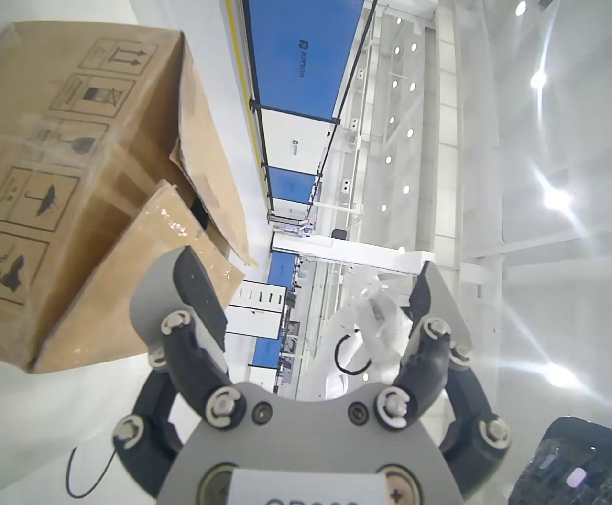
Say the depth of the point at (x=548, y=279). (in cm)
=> It's about 411.5 cm away.
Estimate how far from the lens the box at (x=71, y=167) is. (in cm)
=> 11.9 cm from the camera.
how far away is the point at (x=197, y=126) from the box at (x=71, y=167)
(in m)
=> My estimate is 0.091 m.
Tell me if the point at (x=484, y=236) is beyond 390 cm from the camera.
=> yes
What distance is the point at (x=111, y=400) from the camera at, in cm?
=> Somewhere near 38.8 cm.
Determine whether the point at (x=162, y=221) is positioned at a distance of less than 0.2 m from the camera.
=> yes
